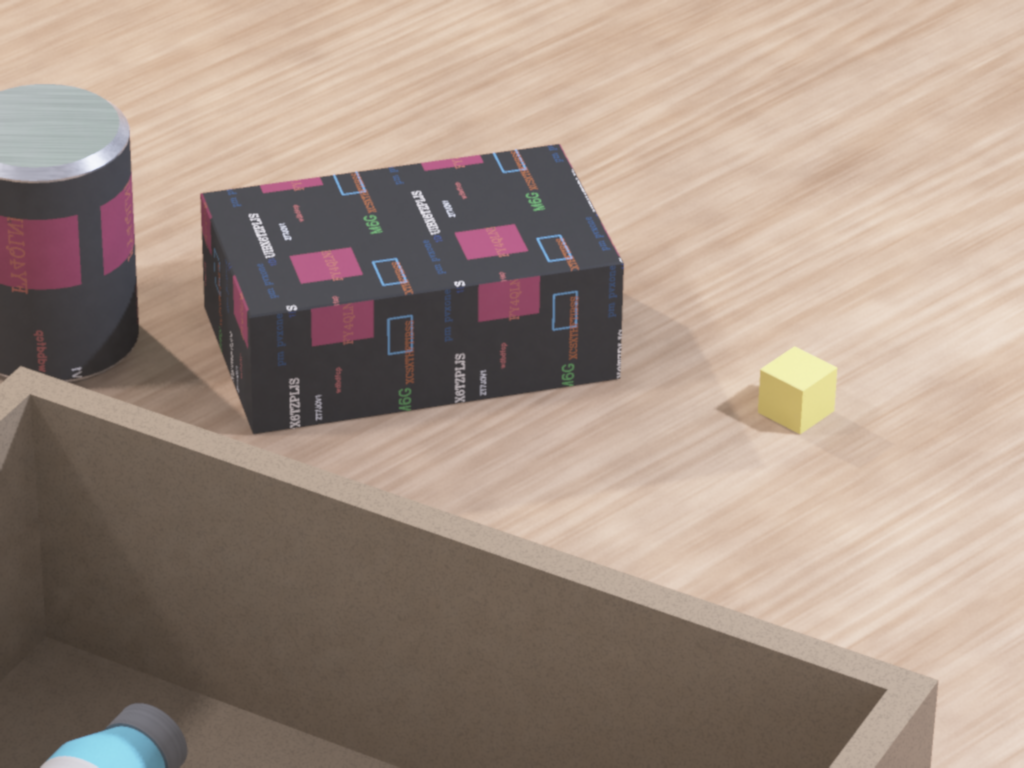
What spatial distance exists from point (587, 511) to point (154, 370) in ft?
0.683

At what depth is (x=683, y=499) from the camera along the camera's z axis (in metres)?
1.733

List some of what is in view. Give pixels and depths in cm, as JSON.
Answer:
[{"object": "box", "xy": [410, 287], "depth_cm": 174.9}]

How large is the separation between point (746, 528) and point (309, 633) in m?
0.226

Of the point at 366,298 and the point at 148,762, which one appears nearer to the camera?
the point at 148,762

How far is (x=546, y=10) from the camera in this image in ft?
6.743

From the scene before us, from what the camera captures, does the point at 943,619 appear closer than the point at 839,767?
No

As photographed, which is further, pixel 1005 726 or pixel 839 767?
pixel 1005 726

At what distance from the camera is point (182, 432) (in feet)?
5.129

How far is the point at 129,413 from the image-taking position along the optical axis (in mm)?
1573

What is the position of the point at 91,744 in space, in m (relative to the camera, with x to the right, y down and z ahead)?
(-0.153, 0.131, 1.530)

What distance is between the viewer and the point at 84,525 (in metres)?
1.605

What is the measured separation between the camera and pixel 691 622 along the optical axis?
4.841ft

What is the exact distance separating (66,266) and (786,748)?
0.430 meters

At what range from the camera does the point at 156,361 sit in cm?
180.9

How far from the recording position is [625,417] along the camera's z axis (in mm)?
1779

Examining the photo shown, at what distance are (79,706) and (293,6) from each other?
54.0 cm

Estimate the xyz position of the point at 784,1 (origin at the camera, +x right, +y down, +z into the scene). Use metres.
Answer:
(0.134, -0.188, 2.065)
